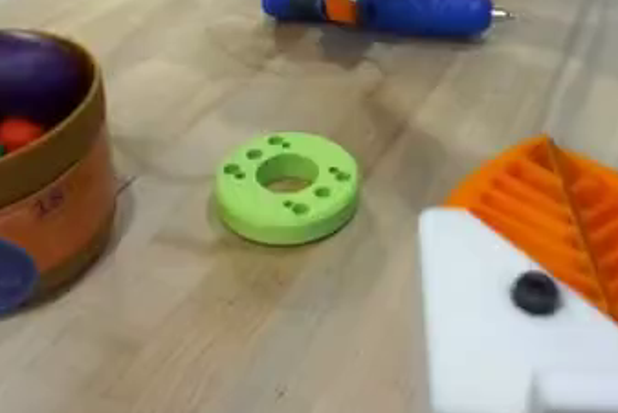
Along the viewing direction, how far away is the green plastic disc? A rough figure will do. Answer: 17 inches.
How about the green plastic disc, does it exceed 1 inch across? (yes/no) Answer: Yes.
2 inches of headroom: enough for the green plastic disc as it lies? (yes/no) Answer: Yes.
